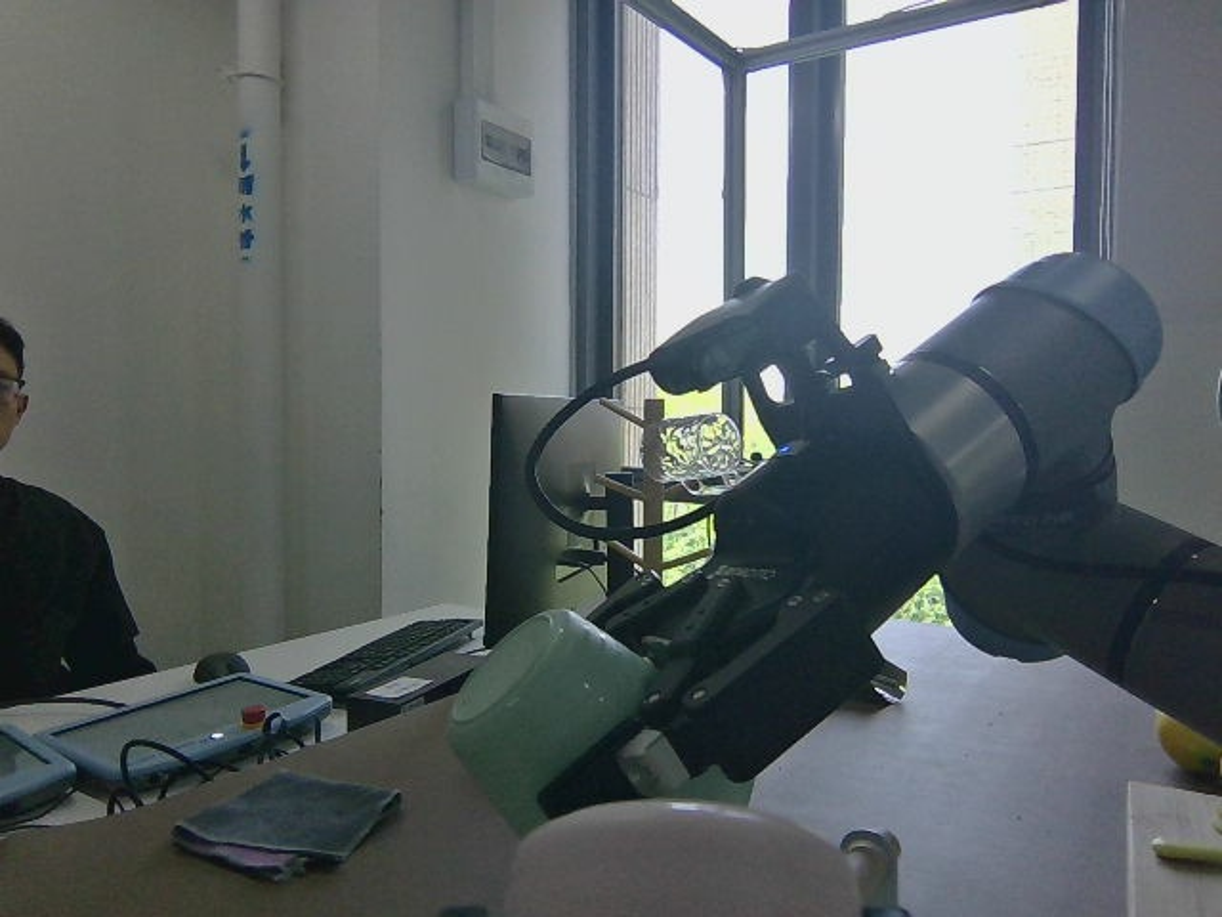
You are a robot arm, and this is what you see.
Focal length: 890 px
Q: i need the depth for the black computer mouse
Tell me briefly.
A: Along the camera's viewing axis, the black computer mouse is 53.2 in out.
